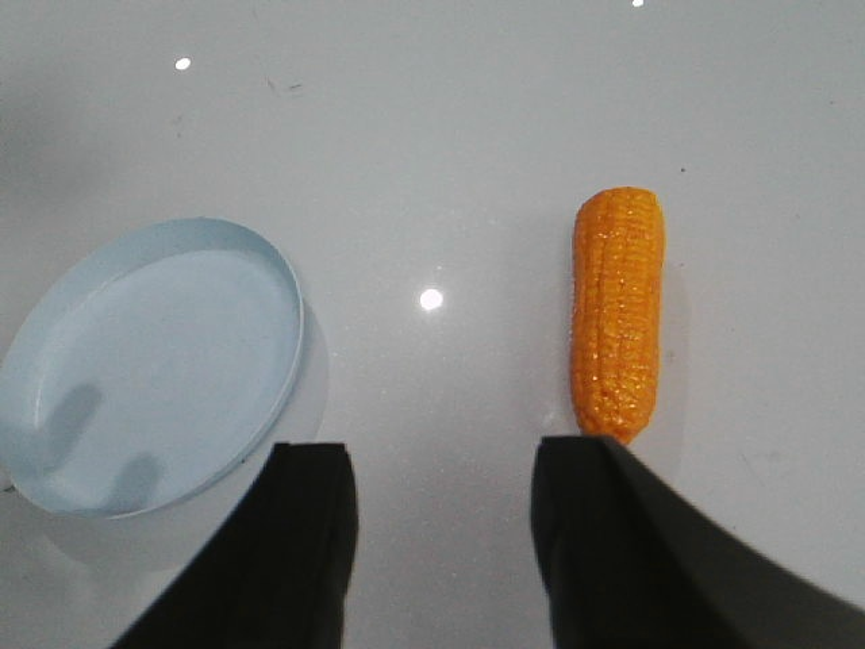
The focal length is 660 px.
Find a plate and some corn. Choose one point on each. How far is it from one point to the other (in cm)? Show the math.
Plate: pixel (149, 372), depth ≈ 38.7 cm
Corn: pixel (619, 222), depth ≈ 32.0 cm
Offset in the image plane ≈ 26.4 cm
Depth offset = 38.7 − 32.0 = 6.7 cm
Distance = √(offset in the image plane² + depth offset²) = √(26.4² + 6.7²) = 27.2 cm
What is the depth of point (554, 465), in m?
0.10
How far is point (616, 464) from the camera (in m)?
0.10
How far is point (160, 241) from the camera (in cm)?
42.3
